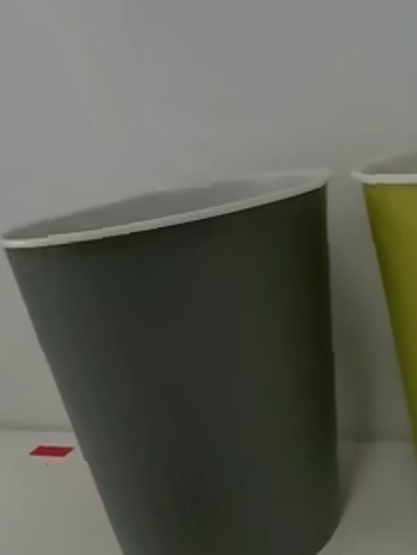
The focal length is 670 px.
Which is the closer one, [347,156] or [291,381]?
[291,381]

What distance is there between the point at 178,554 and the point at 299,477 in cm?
8.8

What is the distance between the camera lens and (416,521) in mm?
424

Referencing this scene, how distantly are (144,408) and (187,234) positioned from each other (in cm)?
10.3

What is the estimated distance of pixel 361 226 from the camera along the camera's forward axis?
49.1cm

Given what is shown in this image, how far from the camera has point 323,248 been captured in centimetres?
38.7

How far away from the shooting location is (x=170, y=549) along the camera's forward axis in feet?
1.296

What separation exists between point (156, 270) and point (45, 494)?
323mm

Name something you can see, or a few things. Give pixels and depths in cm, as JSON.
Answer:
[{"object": "gray bin", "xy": [192, 386], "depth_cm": 35.2}]

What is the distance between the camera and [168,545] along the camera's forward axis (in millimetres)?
395

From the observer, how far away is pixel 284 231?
0.348 meters

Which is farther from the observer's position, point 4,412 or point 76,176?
point 4,412

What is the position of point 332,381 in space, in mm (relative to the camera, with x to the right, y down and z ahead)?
(78, 66, 417)

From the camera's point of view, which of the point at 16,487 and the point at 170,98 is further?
the point at 16,487

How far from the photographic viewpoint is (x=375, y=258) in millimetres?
495

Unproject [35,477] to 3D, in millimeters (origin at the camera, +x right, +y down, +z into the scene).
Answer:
(-158, 183, 601)

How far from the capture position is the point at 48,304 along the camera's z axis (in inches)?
14.25

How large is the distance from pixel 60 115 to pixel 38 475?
12.46 inches
